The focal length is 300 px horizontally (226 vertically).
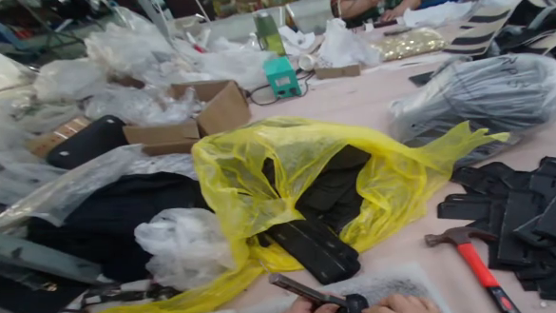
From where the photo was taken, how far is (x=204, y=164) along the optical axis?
0.58 meters

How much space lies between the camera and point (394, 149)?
0.55 meters

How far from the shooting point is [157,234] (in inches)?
19.61

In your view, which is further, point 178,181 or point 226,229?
point 178,181

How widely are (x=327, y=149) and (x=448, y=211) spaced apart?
276mm

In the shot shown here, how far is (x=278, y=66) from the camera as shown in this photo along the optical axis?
1110mm

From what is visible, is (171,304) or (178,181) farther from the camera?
(178,181)

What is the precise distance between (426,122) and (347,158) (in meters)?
0.18

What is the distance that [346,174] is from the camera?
59.8 cm

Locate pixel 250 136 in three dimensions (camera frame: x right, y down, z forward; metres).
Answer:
(-0.046, -0.043, 0.603)

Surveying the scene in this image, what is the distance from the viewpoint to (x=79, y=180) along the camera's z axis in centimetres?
60.2

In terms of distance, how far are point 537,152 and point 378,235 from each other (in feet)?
1.42

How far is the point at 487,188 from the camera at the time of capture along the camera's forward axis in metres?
0.52

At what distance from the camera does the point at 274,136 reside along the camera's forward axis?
0.56 metres

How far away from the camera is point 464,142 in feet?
1.51

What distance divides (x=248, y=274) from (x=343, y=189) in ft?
0.90

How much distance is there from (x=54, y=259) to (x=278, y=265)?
35.1 cm

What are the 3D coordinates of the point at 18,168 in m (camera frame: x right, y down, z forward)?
(-0.592, 0.053, 0.828)

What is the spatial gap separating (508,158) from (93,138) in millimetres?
1018

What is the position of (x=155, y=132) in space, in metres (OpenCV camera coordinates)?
(-0.300, -0.069, 0.878)
